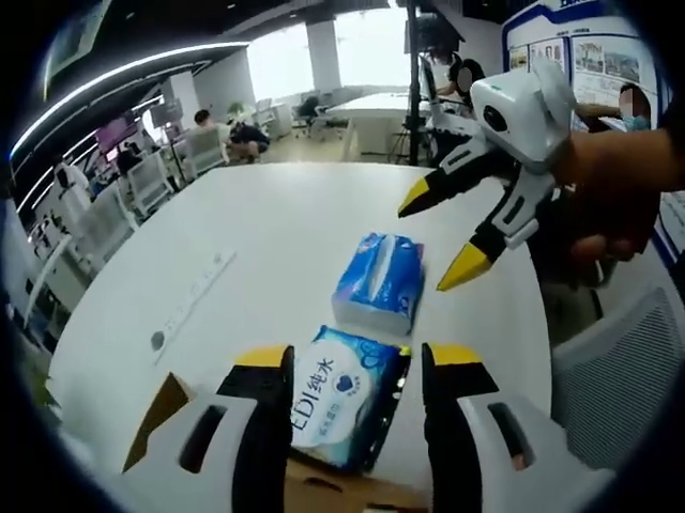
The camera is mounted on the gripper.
From where this photo was taken, how far away is the spot at (188, 112) (centimeters)?
Answer: 390 centimeters
Work out how far the spot at (381, 232) is from the camera's viewpoint. Answer in centimeters.
Answer: 42 centimeters
Which is farther out, the spot at (295, 345) or the spot at (325, 106)?
Answer: the spot at (325, 106)
Could you work out the distance between the spot at (381, 232) and the spot at (314, 123) (centimeters)?
Answer: 414 centimeters
How far is the spot at (322, 64) away from the spot at (325, 106) (centimeters)?
Answer: 111 centimeters
What distance separates the spot at (322, 64) from the camera (centimeters)?
Answer: 356 centimeters
From this vantage point, how far off is the spot at (382, 258) (centimeters)?
Answer: 29 centimeters
At what distance from the camera does the spot at (314, 123) appear (centimeters)?
Answer: 377 centimeters
